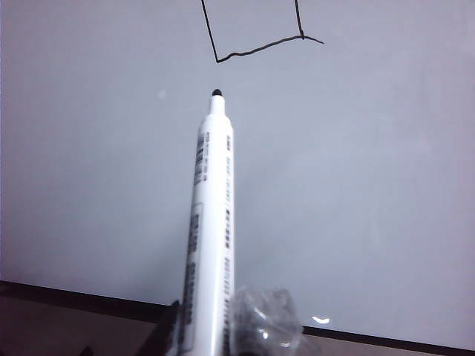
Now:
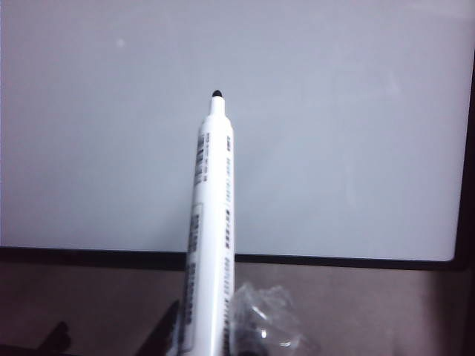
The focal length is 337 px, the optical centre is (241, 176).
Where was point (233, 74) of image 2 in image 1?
[277, 168]
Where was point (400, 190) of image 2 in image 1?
[433, 282]
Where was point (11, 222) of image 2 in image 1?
[58, 267]
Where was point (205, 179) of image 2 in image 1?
moved
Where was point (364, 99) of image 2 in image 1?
[402, 201]
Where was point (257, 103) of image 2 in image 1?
[298, 193]
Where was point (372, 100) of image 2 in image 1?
[409, 203]
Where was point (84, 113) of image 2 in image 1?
[137, 186]
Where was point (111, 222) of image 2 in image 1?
[152, 277]
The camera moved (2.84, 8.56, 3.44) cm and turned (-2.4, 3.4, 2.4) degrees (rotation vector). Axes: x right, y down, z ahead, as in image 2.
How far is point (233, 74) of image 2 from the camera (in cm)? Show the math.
Match in image 1: (277, 168)
Lens distortion: small
With the camera's turn undone = (277, 168) rotated by (2.4, -3.4, -2.4) degrees = (256, 153)
Parallax in y = 153 - 74 = 79 px
Pixels from centre = 153 - 176 = -23 px
Depth = (focal length · move down - pixels from centre · move ahead) / parallax = (337 · 8.56 - (-23) · 3.44) / 79 = (2884.72 - (-79.12)) / 79 = 2963.84 / 79 = 37.5 cm
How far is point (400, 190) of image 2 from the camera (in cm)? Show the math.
Match in image 1: (433, 282)
Lens distortion: small
With the camera's turn undone = (433, 282) rotated by (2.4, -3.4, -2.4) degrees = (409, 256)
Parallax in y = 256 - 190 = 66 px
Pixels from centre = 256 - 176 = 80 px
Depth = (focal length · move down - pixels from centre · move ahead) / parallax = (337 · 8.56 - 80 · 3.44) / 66 = (2884.72 - 275.2) / 66 = 2609.52 / 66 = 39.5 cm
